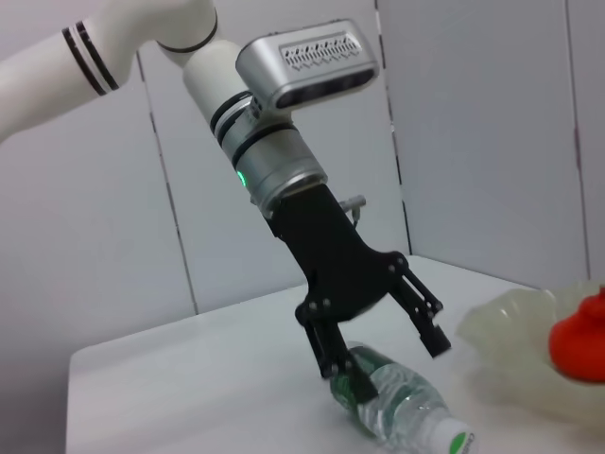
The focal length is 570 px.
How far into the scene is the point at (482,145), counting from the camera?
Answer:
Roughly 31.7 inches.
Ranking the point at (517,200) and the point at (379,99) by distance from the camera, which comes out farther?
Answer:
The point at (379,99), it's more distant.
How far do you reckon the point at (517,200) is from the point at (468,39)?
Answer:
About 9.0 inches, straight-line.
